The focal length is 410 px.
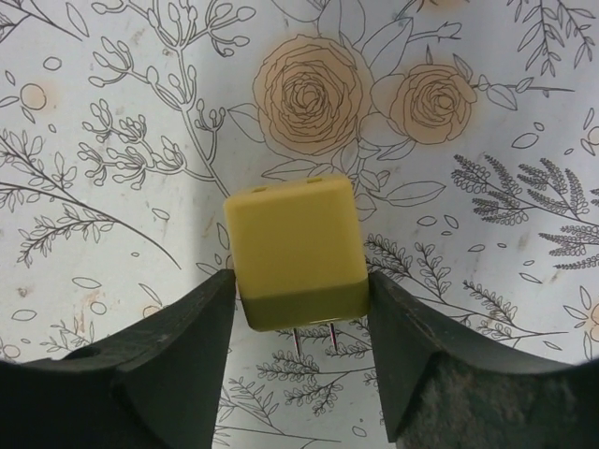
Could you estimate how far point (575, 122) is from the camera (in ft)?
0.44

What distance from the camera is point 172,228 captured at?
0.492 feet

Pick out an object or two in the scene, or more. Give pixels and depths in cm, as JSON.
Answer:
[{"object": "yellow cube plug", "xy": [294, 253], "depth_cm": 13.0}]

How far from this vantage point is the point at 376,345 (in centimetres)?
12.7

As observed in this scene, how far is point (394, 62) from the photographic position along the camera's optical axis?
0.13 m

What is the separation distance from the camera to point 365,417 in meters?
0.17

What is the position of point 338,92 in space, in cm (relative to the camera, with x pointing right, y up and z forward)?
(1.3, 4.4, 13.5)

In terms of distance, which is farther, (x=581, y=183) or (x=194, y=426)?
(x=581, y=183)

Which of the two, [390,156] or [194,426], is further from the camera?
[390,156]

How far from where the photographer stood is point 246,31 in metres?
0.13

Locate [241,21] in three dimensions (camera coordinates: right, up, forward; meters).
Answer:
(-0.019, 0.066, 0.131)

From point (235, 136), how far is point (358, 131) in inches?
1.67

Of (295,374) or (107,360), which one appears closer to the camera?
(107,360)

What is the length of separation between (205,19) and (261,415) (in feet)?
0.50

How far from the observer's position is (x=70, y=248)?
6.06 inches

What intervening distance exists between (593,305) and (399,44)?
12.0 cm

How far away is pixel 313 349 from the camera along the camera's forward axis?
0.16 metres
